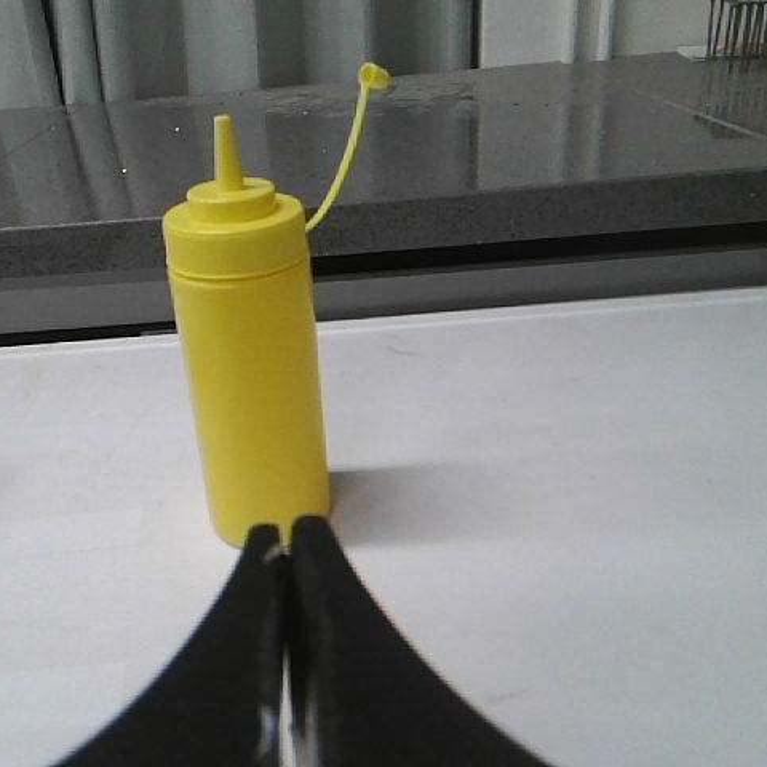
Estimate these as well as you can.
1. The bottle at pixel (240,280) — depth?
12.9 in
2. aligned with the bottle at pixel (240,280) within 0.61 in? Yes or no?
no
